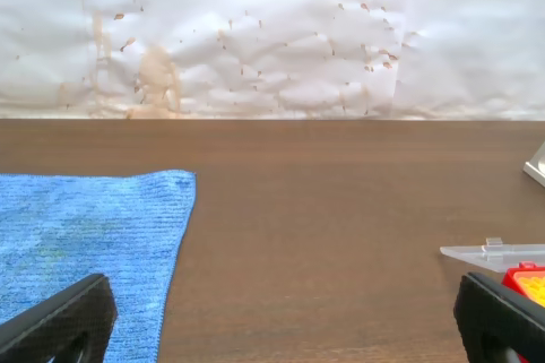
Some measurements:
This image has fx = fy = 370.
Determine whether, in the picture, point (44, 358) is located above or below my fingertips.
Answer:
below
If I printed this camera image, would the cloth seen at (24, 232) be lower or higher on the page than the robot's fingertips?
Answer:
higher
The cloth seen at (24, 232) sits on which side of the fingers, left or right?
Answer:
left
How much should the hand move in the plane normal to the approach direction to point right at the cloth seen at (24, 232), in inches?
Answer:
left 10 inches and down 6 inches
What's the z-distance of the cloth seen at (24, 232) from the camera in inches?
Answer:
14 inches
